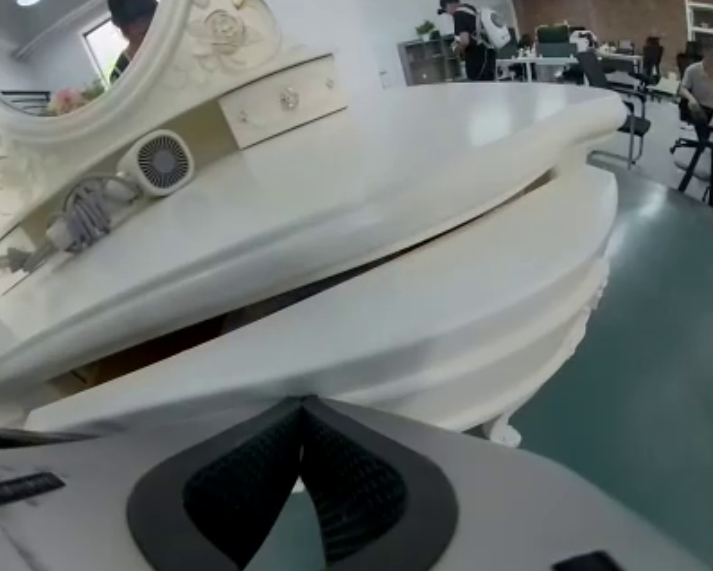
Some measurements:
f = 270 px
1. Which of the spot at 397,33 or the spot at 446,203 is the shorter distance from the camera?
The spot at 446,203
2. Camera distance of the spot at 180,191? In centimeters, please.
23.8 centimetres
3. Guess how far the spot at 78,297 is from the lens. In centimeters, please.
11.0 centimetres
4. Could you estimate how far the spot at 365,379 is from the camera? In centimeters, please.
11.3 centimetres
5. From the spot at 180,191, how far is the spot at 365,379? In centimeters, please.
26.7 centimetres
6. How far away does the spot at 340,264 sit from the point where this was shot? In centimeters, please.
11.5 centimetres
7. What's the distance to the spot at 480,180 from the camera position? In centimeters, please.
11.6 centimetres
